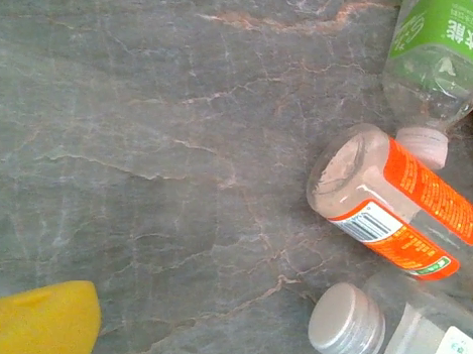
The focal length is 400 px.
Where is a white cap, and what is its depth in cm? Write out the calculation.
Position in the image: (346, 330)
Endpoints: (316, 302), (378, 351)
Span in pixels = √((378 − 316)² + (351 − 302)²) = 79 px
True span ≈ 4.2 cm
Depth = focal length × true span / span in pixels = 400 × 4.2 / 79 = 21.3 cm
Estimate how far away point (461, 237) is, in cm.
21.6
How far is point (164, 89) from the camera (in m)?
0.229
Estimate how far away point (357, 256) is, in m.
0.259
